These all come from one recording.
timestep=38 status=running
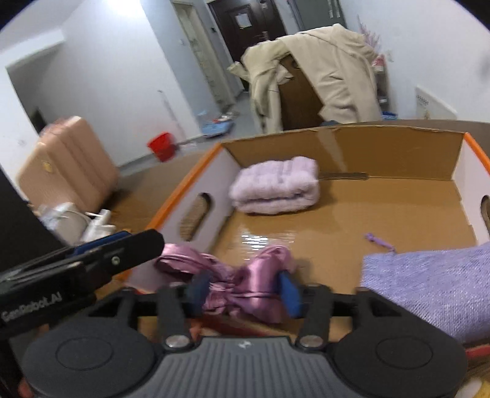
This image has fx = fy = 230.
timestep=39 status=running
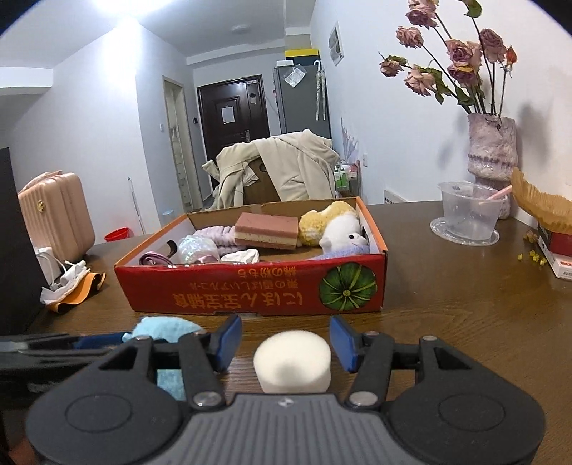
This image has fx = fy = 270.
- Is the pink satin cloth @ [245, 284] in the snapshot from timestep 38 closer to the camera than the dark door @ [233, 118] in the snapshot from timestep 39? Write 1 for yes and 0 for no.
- 1
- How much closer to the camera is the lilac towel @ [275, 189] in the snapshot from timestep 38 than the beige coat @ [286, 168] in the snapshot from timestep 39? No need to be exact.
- 83cm
